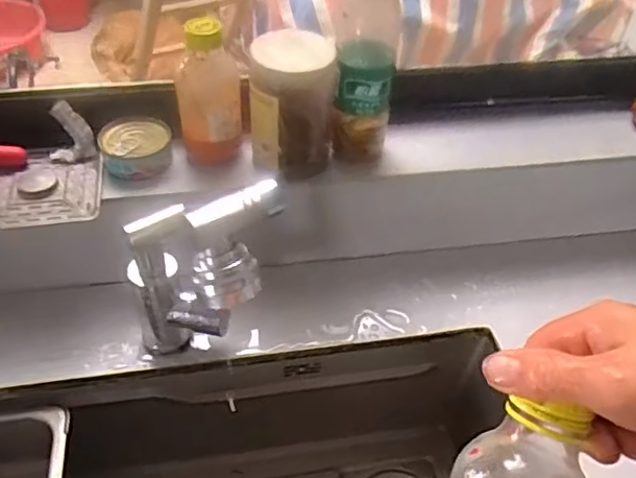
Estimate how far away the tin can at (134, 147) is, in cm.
64.5
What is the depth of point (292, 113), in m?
0.586
